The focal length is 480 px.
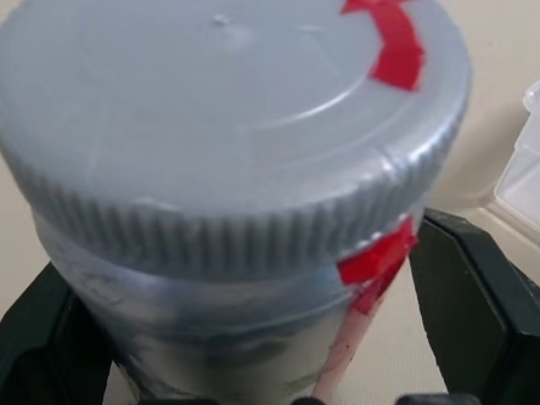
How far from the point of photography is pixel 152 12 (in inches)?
2.43

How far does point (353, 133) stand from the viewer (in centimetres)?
5.5

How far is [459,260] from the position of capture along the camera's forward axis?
94 mm

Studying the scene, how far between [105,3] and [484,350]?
8.1 cm

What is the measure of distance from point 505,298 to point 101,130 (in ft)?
0.229

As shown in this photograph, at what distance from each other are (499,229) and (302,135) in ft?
0.503

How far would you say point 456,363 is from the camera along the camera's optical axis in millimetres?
94

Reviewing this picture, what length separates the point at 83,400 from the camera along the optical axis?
0.083 meters

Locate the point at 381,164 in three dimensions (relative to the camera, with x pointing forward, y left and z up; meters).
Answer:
(0.053, -0.012, 0.004)

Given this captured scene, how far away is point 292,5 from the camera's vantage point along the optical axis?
0.066m

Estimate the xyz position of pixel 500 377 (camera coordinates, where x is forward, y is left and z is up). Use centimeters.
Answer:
(8.1, -3.8, -2.9)

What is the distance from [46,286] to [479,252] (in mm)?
81

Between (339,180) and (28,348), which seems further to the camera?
(28,348)

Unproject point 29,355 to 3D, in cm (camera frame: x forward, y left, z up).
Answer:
(7.3, 3.8, -2.4)

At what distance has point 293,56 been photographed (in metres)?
0.060

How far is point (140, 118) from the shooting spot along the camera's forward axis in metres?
0.052

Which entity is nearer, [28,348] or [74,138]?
[74,138]

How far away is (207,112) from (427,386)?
0.130 m

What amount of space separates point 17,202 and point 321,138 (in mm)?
161

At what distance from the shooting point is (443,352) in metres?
0.099
